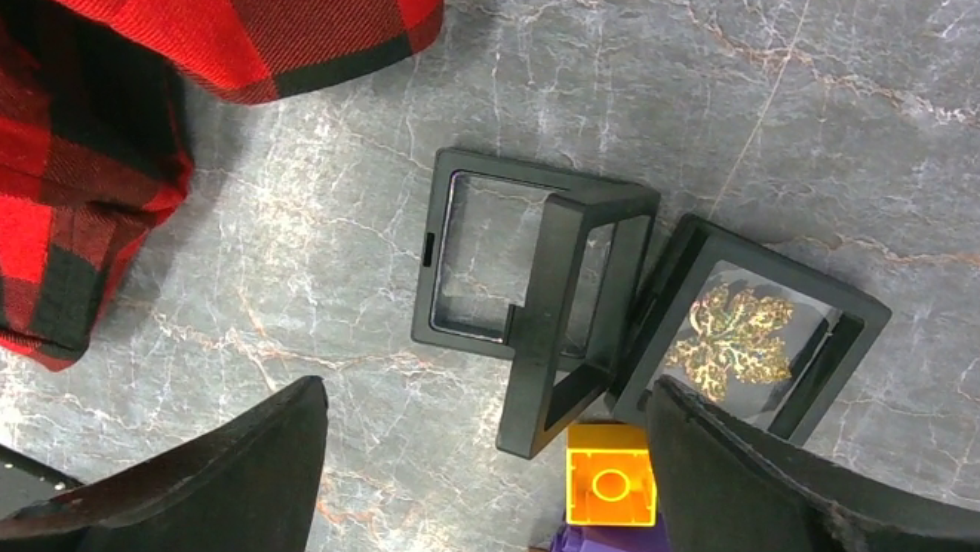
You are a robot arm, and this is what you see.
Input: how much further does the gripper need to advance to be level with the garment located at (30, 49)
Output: 8.7 cm
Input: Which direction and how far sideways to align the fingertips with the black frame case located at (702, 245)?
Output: right by 6.5 cm
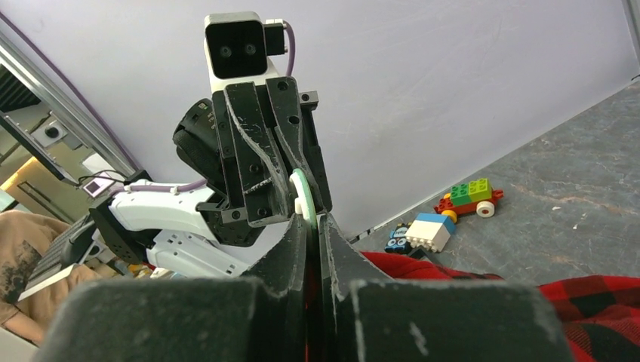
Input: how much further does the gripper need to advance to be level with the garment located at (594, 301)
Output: 3.5 cm
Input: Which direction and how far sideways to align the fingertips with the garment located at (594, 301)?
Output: right by 28.9 cm
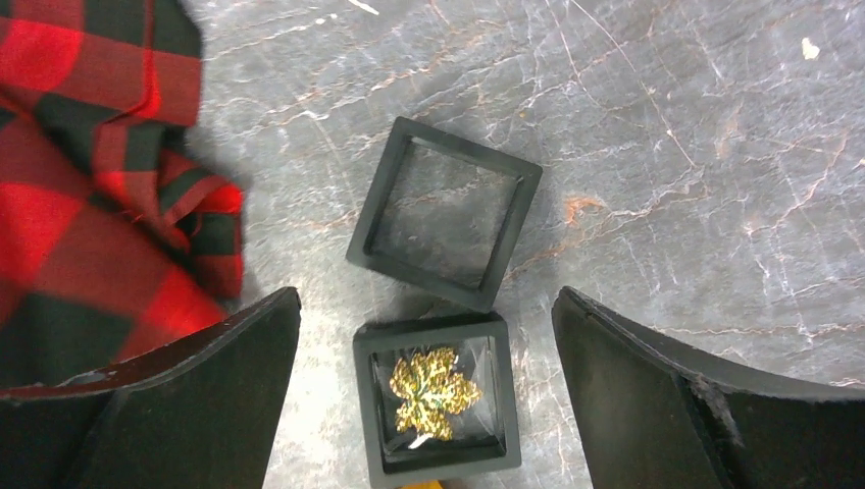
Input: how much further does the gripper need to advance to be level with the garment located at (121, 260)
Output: 2.7 cm
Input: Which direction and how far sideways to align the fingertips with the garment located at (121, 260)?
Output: left by 12.5 cm
